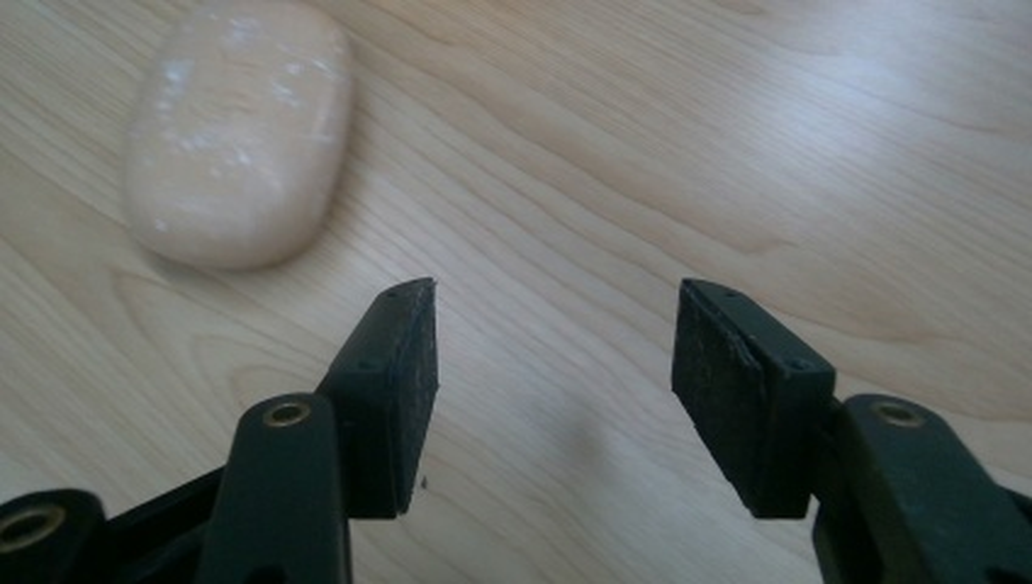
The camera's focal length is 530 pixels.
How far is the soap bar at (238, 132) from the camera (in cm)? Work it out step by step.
True size ≈ 5.3 cm
Opposite edges: (136, 118), (343, 147)
Apparent size = √((343 - 136)² + (147 - 118)²) = 209 px
Distance = focal length × true size / apparent size = 530 × 5.3 / 209 = 13.4 cm
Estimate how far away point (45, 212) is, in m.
0.15
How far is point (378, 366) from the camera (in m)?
0.07
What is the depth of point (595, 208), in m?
0.17
